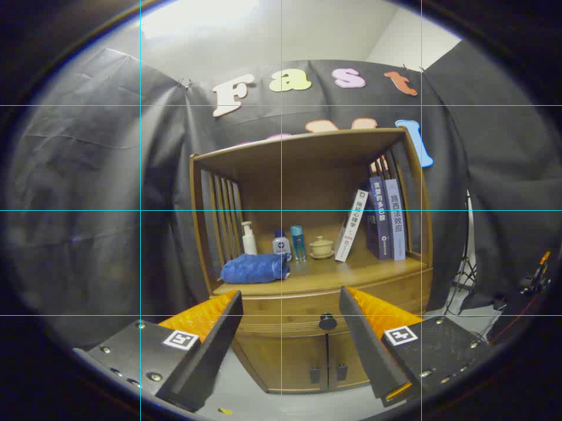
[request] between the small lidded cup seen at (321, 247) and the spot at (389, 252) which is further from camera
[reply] small lidded cup seen at (321, 247)
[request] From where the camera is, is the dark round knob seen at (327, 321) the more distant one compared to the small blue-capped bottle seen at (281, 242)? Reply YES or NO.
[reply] NO.
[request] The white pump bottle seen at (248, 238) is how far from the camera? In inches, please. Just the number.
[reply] 25.8
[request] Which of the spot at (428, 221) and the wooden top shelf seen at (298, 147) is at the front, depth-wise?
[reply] spot at (428, 221)
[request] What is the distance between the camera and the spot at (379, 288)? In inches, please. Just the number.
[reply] 13.7
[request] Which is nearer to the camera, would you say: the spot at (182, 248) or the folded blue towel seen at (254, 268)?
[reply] folded blue towel seen at (254, 268)
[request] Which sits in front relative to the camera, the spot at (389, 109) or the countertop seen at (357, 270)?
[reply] countertop seen at (357, 270)
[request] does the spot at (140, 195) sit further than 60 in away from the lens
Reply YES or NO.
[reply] NO.
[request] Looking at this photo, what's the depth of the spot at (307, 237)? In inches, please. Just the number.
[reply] 28.9
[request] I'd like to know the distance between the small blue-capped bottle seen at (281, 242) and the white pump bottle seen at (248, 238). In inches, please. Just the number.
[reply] 4.7
